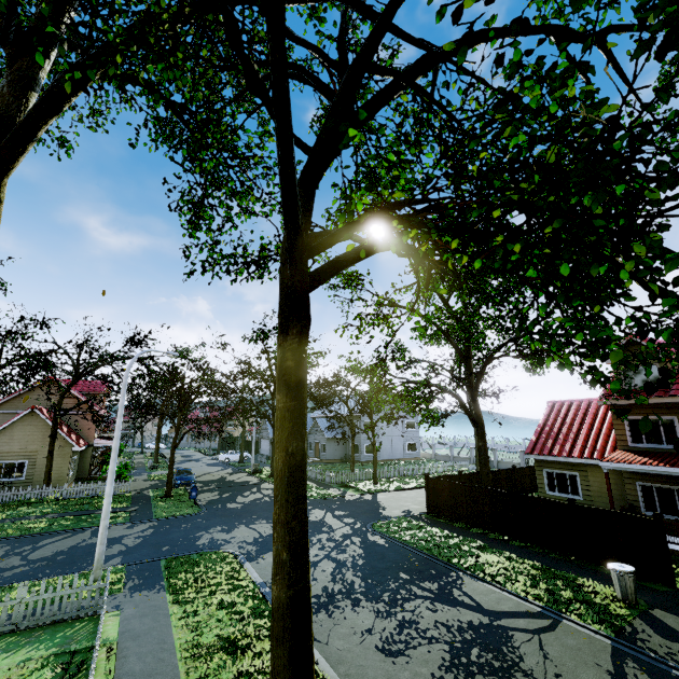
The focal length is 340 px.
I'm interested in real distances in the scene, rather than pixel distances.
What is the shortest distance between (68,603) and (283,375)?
438 inches

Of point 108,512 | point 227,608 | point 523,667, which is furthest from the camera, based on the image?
point 108,512

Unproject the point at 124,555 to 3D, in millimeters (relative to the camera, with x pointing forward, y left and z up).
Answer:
(14801, 9174, -9231)

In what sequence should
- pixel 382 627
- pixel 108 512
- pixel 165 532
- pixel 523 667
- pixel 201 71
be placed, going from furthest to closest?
pixel 165 532 → pixel 108 512 → pixel 382 627 → pixel 523 667 → pixel 201 71

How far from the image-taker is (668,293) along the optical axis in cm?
450

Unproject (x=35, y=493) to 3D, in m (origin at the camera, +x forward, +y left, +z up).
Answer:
(25.97, 22.80, -11.52)

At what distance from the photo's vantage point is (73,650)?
832 cm

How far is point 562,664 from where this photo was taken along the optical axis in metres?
8.04

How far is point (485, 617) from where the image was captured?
10.0 metres

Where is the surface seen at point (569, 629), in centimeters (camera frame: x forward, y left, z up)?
(940, -626, -790)

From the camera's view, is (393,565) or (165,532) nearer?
(393,565)

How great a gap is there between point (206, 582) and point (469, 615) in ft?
28.2

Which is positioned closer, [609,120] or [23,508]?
[609,120]

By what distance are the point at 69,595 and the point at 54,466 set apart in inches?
854

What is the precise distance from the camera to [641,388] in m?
5.91

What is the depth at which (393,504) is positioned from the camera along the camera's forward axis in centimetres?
2361

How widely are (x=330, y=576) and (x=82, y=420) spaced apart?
31746 mm

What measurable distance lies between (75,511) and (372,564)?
1965cm

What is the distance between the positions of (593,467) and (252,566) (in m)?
18.0

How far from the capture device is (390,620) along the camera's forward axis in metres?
9.87

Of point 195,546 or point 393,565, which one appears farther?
point 195,546

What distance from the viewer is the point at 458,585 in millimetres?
11933

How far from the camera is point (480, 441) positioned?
71.2ft
